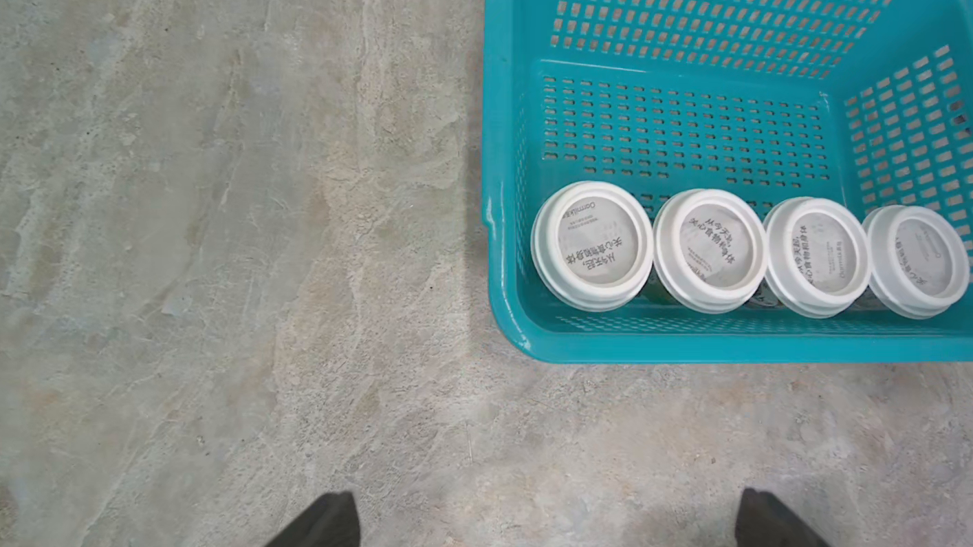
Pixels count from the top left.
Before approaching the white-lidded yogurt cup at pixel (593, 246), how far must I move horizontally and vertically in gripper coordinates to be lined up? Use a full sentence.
In gripper coordinates, pointing the fingers straight at the white-lidded yogurt cup at pixel (593, 246) calls for a shift of 2.4 cm right and 3.4 cm down.
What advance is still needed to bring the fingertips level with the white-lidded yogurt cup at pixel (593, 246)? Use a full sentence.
Along the gripper's pointing direction, the white-lidded yogurt cup at pixel (593, 246) lies ahead of the fingertips by 17.3 cm.
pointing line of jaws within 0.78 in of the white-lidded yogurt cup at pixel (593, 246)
no
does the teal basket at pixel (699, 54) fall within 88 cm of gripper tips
yes
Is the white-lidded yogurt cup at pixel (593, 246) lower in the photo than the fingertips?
No.
